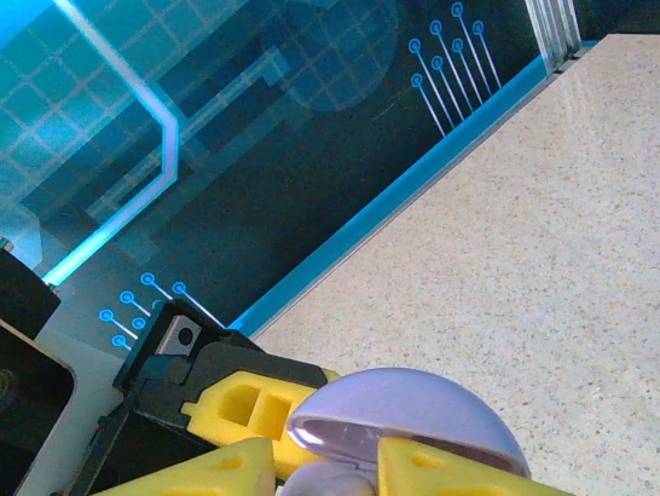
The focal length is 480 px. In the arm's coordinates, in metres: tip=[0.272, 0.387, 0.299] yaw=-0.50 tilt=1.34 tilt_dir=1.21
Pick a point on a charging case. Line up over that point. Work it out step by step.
Charging case: at (339, 422)
Spot straight below the gripper: (348, 480)
Error right in the image ~ 0.003 m
Error up in the image ~ 0.007 m
Image right, in the arm's axes = (cos(yaw), sin(yaw)) = (cos(-0.50), sin(-0.50)) = (0.878, -0.479)
Image up, in the arm's axes = (-sin(yaw), cos(yaw)) = (0.479, 0.878)
Move = error right * image right + error up * image up = 0.003 * (0.878, -0.479) + 0.007 * (0.479, 0.878) = (0.006, 0.005) m
Target = tip + move = (0.272, 0.387) + (0.006, 0.005) = (0.278, 0.392) m
Length of the move = sqrt(0.006**2 + 0.005**2) = 0.008 m
Lined up before the move (within 0.02 m)? 0.008 < 0.02, so yes
